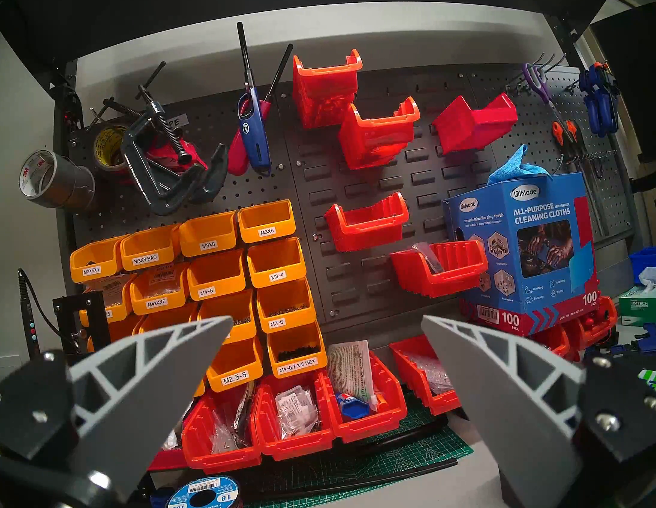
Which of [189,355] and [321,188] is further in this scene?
[321,188]

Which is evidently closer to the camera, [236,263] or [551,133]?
[236,263]

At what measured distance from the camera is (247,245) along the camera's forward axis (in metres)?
0.515

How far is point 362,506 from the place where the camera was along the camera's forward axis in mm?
357

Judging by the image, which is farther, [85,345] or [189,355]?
[85,345]

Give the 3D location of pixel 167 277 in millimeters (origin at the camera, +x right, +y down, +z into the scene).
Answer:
(-280, 44, 492)

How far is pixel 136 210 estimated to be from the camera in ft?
1.753

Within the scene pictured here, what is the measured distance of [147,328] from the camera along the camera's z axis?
18.52 inches

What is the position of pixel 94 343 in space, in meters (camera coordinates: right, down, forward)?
(-0.353, 0.138, 0.393)

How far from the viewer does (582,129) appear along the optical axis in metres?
0.666

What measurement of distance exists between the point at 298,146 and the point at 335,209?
0.223 metres

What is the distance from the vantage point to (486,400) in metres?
0.077

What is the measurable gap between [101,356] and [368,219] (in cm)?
52.8

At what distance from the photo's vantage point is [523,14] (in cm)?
81.4

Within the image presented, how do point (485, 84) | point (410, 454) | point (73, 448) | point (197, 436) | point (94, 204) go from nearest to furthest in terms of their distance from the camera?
1. point (73, 448)
2. point (197, 436)
3. point (410, 454)
4. point (94, 204)
5. point (485, 84)

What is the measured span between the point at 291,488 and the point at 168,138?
22.34 inches

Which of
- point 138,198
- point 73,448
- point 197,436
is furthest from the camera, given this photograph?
point 138,198

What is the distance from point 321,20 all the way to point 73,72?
2.157ft

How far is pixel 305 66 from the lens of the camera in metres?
0.706

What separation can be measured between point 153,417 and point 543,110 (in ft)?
3.056

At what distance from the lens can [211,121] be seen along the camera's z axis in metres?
0.557

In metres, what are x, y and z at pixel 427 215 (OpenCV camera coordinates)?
(0.209, -0.078, 0.598)

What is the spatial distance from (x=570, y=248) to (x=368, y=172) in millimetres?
380
